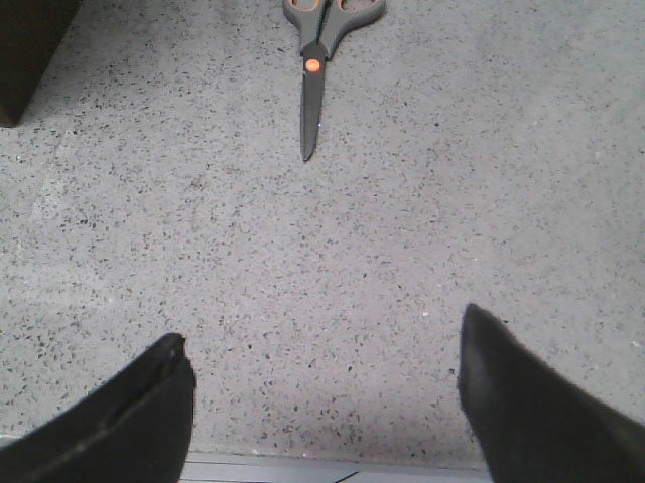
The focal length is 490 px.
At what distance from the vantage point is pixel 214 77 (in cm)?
34.1

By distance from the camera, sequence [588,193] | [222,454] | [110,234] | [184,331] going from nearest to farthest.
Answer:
1. [222,454]
2. [184,331]
3. [110,234]
4. [588,193]

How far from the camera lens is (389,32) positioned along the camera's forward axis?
1.277 feet

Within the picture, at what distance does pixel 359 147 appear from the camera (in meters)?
0.33

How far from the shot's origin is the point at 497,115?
0.36 metres

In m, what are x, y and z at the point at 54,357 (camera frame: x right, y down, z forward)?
(-0.125, 0.060, 0.236)

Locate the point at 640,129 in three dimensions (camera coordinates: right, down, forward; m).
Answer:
(0.234, -0.073, 0.365)

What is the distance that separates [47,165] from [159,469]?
0.25 m

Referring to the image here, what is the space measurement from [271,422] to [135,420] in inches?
6.24

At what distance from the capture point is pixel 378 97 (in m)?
0.35

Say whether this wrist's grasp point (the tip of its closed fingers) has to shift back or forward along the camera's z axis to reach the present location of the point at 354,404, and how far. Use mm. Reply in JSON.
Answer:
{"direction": "forward", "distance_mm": 125}

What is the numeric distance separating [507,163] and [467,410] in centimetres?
25.2

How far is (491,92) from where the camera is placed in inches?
14.47

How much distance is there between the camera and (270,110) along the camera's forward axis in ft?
1.09

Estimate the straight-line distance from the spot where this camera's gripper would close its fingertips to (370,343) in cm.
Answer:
14.6

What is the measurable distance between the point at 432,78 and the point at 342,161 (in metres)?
0.11

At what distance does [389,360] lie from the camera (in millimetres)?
254

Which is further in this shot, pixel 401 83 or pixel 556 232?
pixel 401 83

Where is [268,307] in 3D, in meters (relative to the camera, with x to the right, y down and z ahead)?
(-0.027, 0.041, 0.261)

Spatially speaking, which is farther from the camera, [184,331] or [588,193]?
[588,193]

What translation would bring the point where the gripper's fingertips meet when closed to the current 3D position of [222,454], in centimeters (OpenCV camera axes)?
(-4.6, 6.9, 10.7)

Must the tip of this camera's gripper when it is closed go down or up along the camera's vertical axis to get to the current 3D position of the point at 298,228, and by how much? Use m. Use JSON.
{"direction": "up", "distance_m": 0.032}

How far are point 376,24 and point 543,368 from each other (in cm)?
35.5

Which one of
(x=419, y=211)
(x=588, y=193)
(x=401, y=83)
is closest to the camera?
(x=419, y=211)

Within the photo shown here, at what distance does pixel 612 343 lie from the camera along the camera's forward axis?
0.27m

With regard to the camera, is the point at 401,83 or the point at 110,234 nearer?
the point at 110,234

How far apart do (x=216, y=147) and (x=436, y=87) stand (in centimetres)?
16.8
